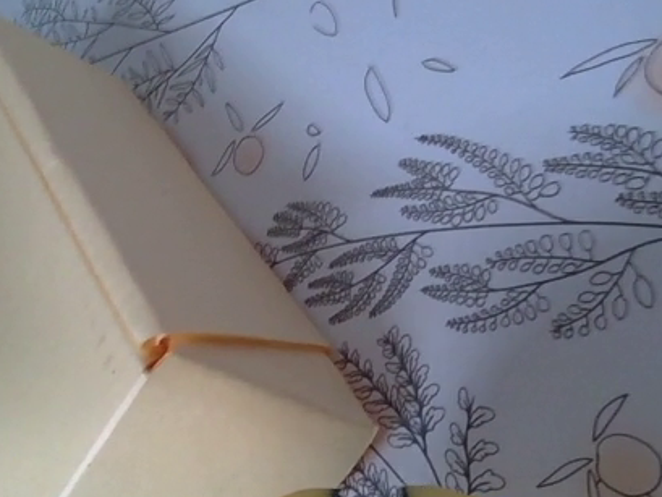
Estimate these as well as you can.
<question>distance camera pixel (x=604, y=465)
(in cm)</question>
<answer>9 centimetres.</answer>
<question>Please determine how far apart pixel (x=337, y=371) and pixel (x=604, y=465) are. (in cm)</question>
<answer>5 centimetres.</answer>
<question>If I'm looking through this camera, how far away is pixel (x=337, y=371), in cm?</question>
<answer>12 centimetres.</answer>
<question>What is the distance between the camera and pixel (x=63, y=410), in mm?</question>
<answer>96 millimetres.</answer>
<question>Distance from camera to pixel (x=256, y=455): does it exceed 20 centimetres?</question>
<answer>No.</answer>
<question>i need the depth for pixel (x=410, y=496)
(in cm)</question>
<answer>9 centimetres.</answer>
